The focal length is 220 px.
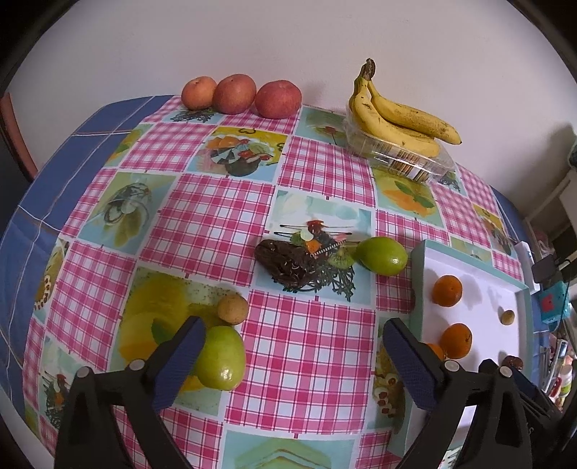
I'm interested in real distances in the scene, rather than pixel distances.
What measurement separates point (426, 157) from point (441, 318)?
0.219 m

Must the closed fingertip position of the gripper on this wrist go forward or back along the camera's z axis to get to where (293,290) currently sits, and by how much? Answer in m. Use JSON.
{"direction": "forward", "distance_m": 0.068}

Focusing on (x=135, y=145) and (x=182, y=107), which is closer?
(x=135, y=145)

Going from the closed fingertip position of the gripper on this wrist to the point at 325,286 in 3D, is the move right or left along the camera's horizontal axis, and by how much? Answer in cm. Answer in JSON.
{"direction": "right", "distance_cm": 3.2}

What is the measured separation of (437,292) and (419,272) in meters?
0.035

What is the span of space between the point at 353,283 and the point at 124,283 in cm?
23.1

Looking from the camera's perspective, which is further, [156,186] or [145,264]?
[156,186]

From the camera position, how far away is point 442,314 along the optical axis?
204 millimetres

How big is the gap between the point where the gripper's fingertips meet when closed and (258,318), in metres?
0.064

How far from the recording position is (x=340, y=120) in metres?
0.356

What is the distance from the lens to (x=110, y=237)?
0.622 feet

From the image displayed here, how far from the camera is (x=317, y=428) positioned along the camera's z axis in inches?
5.67

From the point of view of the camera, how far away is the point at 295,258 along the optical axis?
0.615 ft

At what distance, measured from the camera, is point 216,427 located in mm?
133

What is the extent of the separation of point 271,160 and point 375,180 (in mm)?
145

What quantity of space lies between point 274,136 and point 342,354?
0.298 m

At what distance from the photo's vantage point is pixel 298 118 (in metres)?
0.340

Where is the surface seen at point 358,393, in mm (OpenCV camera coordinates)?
(59, 124, 163)

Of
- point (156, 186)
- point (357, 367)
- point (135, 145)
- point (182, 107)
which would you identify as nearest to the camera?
point (357, 367)

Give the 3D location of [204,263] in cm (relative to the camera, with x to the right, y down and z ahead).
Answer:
(-8.3, 0.9, 19.7)

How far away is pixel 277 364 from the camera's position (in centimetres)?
16.7

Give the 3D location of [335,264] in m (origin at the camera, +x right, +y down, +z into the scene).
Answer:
(0.043, 0.011, 0.218)

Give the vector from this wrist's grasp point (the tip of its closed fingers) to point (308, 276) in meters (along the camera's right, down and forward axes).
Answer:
(0.014, -0.015, 0.059)

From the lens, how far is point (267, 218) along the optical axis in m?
0.229

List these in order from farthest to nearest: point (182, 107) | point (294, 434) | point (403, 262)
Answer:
point (182, 107)
point (403, 262)
point (294, 434)

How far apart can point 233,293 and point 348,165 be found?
227mm

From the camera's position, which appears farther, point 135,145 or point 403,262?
point 135,145
